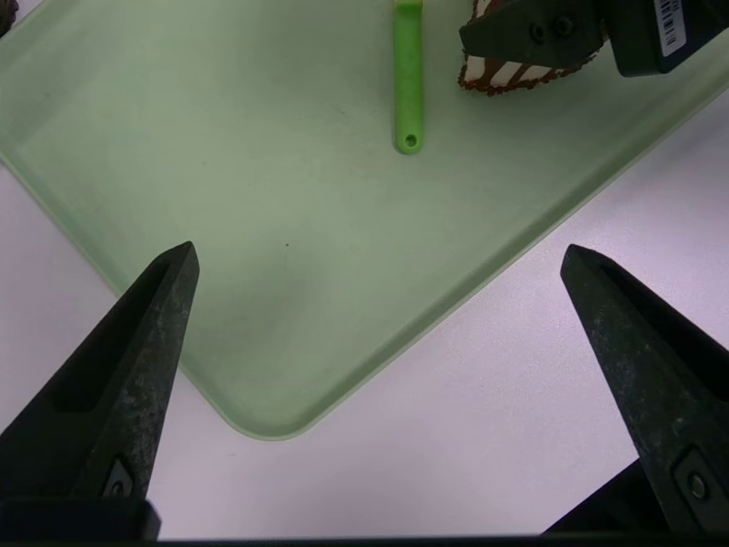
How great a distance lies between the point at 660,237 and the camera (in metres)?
0.282

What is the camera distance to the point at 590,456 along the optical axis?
28.9 cm

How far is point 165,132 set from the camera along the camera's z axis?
269 mm

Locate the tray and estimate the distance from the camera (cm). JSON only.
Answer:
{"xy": [163, 152], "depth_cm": 27.0}

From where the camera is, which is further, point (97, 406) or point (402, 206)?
point (402, 206)

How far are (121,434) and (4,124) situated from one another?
0.894 ft

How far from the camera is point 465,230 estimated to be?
277mm

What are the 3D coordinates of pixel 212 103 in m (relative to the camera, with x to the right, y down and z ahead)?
(-0.085, -0.094, 0.269)

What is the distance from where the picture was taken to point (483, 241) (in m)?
0.278

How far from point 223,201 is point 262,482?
165mm

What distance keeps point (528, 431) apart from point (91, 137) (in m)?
0.301

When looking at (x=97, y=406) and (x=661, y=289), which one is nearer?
(x=97, y=406)

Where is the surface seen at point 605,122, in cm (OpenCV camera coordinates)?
(13.3, -8.4, 27.6)

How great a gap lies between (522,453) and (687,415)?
0.227 metres

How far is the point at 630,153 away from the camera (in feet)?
0.911

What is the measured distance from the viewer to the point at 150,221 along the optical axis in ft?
0.891

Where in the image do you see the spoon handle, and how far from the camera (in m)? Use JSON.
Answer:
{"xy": [408, 75], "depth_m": 0.263}

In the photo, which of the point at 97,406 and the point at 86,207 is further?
the point at 86,207

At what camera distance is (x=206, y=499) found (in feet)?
0.930
